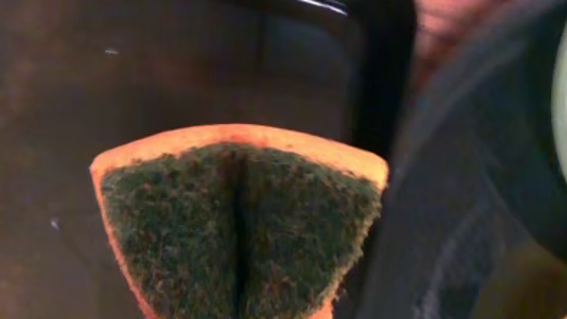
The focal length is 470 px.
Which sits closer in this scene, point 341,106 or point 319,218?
point 319,218

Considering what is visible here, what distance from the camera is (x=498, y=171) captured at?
225 mm

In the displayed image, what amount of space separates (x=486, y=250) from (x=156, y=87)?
0.16 m

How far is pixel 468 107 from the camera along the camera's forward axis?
223mm

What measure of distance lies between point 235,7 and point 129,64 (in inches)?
2.02

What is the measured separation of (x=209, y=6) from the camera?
199mm

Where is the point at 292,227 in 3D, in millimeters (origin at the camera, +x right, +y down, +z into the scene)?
(1, 12, 86)

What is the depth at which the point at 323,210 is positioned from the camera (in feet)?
0.29

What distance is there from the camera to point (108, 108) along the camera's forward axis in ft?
0.61

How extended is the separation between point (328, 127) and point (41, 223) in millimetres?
125

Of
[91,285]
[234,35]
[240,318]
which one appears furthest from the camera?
[234,35]

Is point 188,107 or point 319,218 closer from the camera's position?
point 319,218

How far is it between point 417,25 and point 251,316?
0.13m

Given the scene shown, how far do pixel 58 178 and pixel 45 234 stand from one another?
2.3cm

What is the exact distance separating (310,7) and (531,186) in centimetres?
13.0

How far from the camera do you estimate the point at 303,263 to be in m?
0.09

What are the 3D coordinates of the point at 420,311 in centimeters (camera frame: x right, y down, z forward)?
(5.9, 6.6, 20.9)

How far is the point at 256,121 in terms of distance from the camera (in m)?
0.20

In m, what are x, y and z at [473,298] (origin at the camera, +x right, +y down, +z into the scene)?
(0.084, 0.062, 0.216)

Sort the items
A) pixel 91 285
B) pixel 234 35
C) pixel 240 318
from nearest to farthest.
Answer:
pixel 240 318 < pixel 91 285 < pixel 234 35

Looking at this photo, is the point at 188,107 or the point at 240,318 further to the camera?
the point at 188,107

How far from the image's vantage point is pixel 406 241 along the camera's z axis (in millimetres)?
210

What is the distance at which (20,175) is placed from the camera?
0.572 feet
